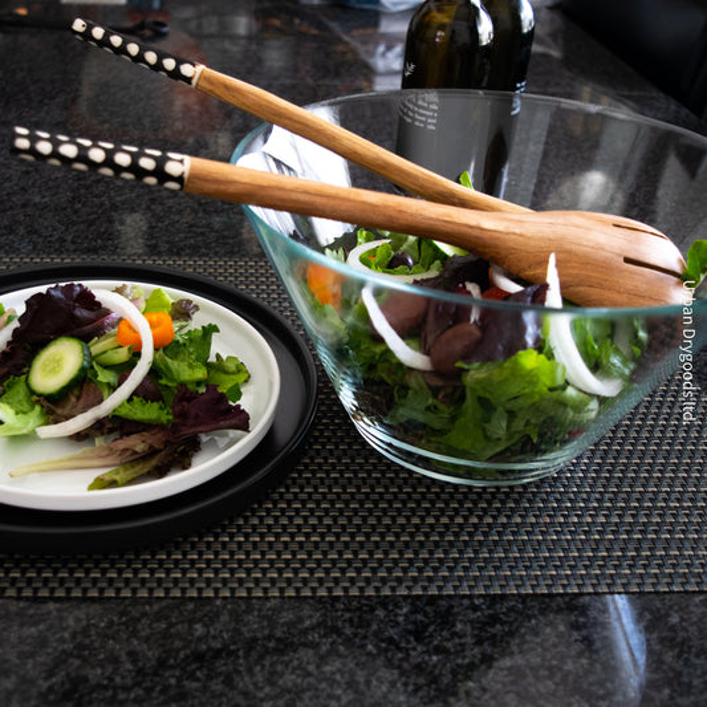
The distance from the onion slice located at (121, 389) to the carrot piece located at (155, 326) is 4.4 cm.
The distance separating the wooden salad server located at (417, 218) and the kalamata olive located at (454, 346) is roughly 6.6 cm.
Straight-line distance, the spot at (179, 451) to the cucumber slice located at (59, 366): 7.6 cm.
The onion slice located at (121, 389) appears at a camera distance of 58.8 cm.
Between the spot at (329, 234) and the spot at (309, 581), the distance is 21.6 cm.
From the lens, the wooden salad server located at (417, 218) is about 55.9 cm away.
